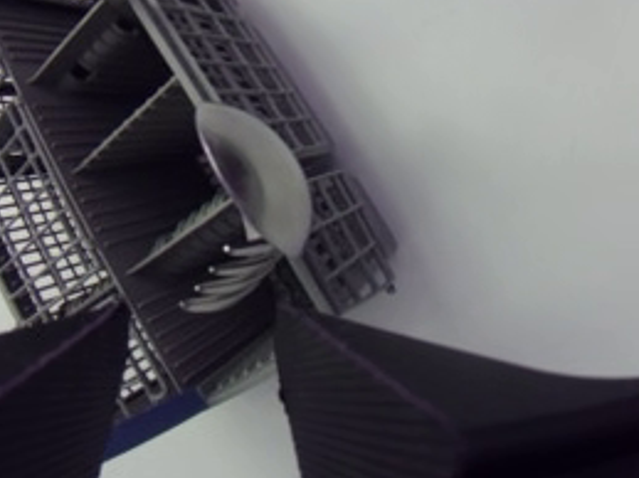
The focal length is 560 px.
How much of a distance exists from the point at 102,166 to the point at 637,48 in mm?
264

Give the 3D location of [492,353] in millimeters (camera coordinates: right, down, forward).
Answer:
(95, 63, 290)

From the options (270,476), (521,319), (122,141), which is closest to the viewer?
(122,141)

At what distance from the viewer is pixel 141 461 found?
1.293 ft

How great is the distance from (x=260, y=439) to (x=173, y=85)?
0.244 m

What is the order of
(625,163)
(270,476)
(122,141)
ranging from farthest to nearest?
(270,476) > (625,163) > (122,141)

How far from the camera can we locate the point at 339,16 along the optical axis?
28.1cm

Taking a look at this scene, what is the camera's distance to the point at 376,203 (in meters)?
0.295

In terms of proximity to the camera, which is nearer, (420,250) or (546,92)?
(546,92)

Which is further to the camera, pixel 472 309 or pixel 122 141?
pixel 472 309

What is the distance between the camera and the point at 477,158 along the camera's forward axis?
0.273m

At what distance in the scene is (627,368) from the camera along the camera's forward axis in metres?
0.263

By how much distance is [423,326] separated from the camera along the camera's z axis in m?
0.300

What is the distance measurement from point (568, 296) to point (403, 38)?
158 millimetres

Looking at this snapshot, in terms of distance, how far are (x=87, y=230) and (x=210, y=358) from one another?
7.4 cm

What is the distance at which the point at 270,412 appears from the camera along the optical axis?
343mm

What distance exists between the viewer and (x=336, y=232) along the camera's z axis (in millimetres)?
227

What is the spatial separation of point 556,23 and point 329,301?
178 mm

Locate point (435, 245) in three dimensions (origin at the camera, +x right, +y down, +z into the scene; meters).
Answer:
(0.061, 0.004, 0.289)

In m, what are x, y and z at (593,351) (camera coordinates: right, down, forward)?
(0.148, 0.062, 0.270)

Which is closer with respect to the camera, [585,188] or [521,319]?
[585,188]

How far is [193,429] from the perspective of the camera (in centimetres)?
36.9

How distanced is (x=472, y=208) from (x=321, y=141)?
8.4 cm
